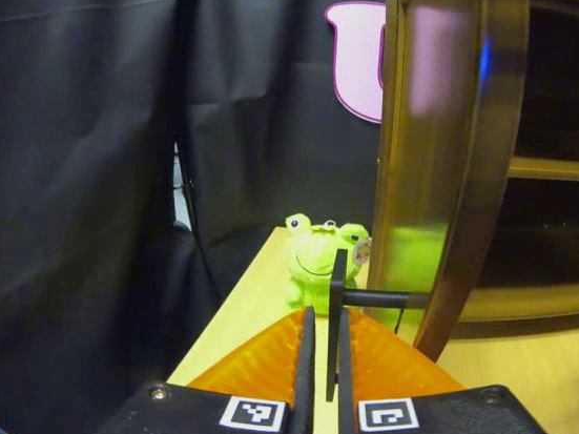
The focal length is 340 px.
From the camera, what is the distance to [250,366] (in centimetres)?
9.7

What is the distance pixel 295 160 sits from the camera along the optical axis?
0.604 m

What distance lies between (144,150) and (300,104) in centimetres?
27.6

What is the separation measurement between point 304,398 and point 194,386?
0.103ft

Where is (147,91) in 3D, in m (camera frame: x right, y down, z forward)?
(-0.221, -0.202, 0.444)

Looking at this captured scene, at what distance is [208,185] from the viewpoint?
0.608 meters

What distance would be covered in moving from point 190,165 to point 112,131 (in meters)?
0.199

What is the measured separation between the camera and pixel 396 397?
0.078 metres

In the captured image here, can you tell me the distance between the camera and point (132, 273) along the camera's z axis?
20.48 inches

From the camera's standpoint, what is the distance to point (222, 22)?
1.585 feet

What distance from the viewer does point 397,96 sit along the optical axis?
222 mm

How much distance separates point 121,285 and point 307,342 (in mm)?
475

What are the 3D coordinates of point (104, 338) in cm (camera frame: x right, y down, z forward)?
(-30.2, 23.8, 45.8)

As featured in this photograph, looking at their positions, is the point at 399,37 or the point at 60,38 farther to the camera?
the point at 60,38

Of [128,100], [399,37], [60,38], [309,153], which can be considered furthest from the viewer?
[309,153]

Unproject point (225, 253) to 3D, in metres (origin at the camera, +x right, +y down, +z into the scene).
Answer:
(-0.133, 0.089, 0.687)

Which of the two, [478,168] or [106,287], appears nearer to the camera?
[478,168]

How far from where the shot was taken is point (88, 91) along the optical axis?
36.0cm

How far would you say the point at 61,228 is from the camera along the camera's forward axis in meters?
0.371

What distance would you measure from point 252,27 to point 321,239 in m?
0.412

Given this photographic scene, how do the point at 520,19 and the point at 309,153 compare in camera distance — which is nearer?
the point at 520,19

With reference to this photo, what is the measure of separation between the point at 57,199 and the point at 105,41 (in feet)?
0.803

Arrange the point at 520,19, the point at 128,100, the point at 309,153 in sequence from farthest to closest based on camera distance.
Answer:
the point at 309,153, the point at 128,100, the point at 520,19
